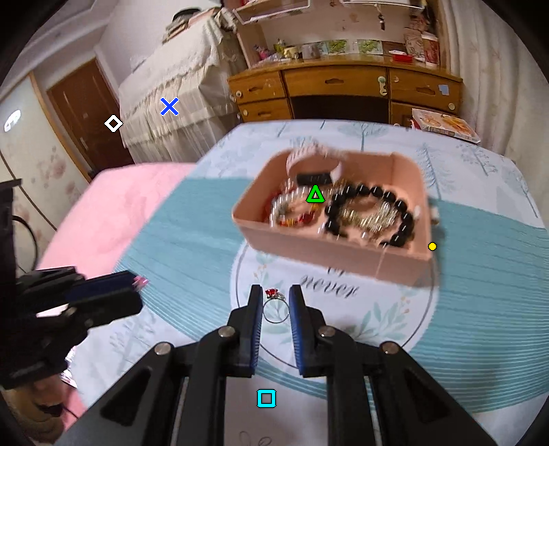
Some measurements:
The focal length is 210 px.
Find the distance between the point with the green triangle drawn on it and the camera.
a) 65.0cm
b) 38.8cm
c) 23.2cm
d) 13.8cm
c
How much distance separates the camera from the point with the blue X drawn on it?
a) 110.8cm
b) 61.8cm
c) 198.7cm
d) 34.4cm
a
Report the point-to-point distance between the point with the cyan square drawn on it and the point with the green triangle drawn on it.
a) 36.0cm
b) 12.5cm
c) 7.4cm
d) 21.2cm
d
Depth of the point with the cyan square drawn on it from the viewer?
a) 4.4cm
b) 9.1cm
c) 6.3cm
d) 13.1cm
d
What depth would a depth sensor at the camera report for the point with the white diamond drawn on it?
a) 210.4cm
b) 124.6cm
a
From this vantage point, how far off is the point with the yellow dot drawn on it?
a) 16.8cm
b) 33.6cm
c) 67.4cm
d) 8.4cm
a
